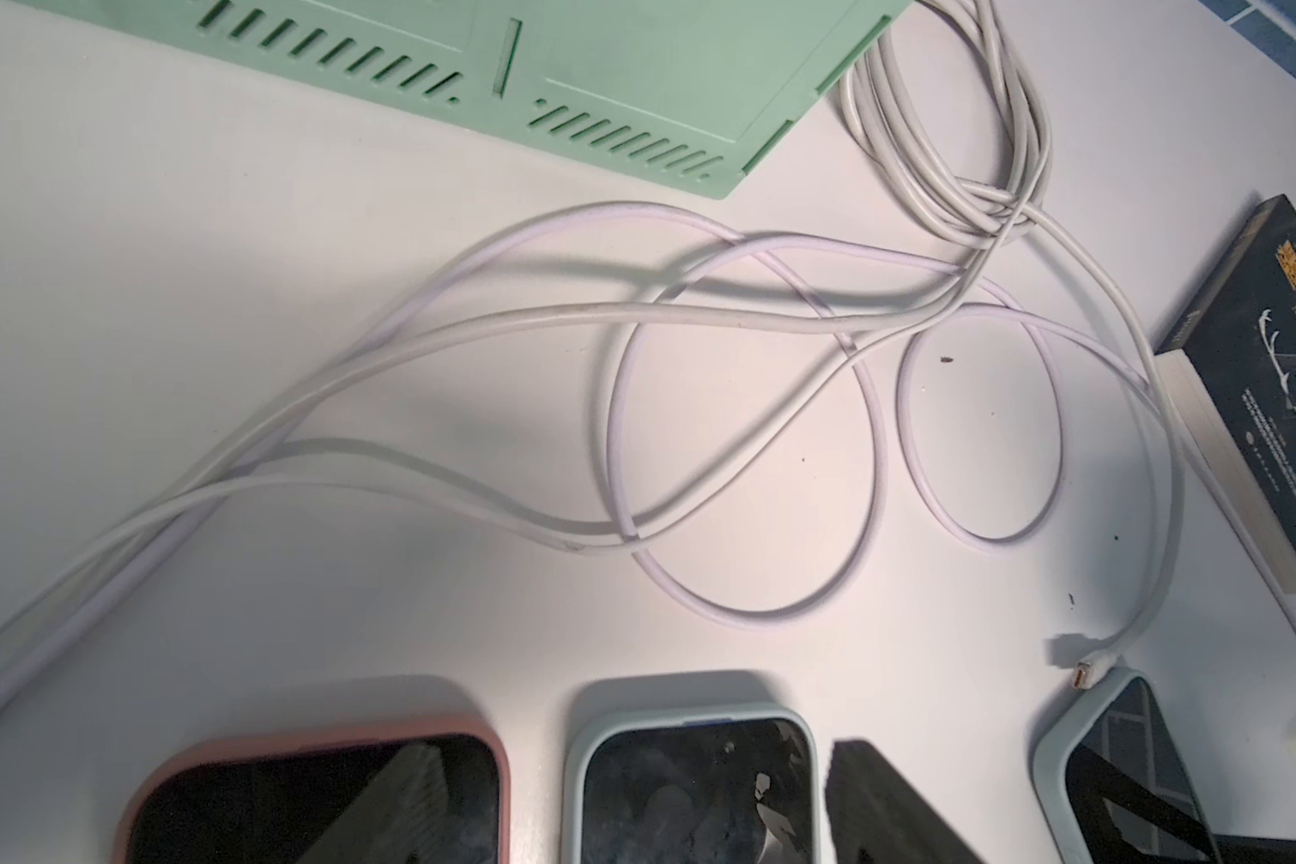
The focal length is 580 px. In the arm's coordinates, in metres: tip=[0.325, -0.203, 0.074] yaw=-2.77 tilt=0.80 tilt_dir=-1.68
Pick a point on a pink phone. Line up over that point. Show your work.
Pink phone: pixel (371, 812)
Going straight down, the gripper lands at: (539, 675)
Offset right in the image: about -0.041 m
Offset up in the image: about -0.002 m
Image right, in the arm's axes = (cos(yaw), sin(yaw)) = (cos(-2.77), sin(-2.77)) = (-0.932, -0.363)
Image up, in the arm's axes = (-sin(yaw), cos(yaw)) = (0.363, -0.932)
Move = offset right * image right + offset up * image up = -0.041 * (-0.932, -0.363) + (-0.002) * (0.363, -0.932) = (0.037, 0.017) m
Target = tip + move = (0.325, -0.203) + (0.037, 0.017) = (0.362, -0.186) m
Distance to move = sqrt(0.037^2 + 0.017^2) = 0.041 m
Already lined up (within 0.02 m)? 0.041 >= 0.02, so no
